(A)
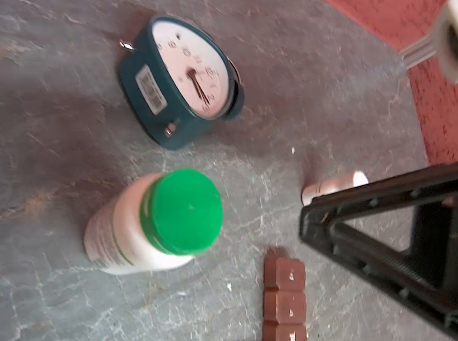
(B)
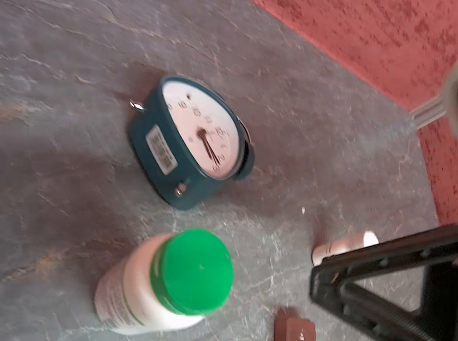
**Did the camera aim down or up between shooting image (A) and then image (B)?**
up

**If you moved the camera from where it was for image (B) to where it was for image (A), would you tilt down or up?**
down

